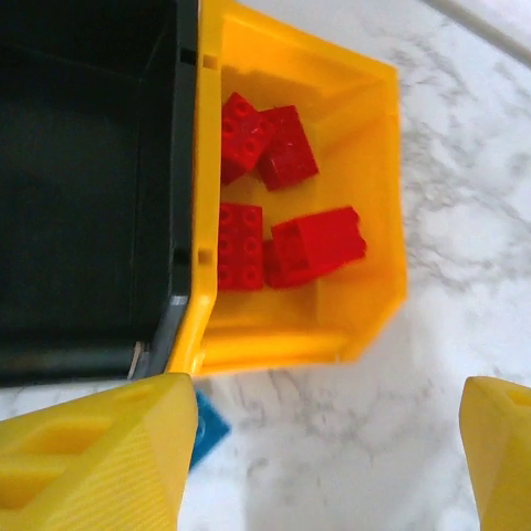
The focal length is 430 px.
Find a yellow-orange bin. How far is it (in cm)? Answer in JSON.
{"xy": [360, 144], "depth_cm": 27.1}
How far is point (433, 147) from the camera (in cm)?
38.7
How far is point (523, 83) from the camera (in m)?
0.48
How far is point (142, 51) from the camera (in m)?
0.23
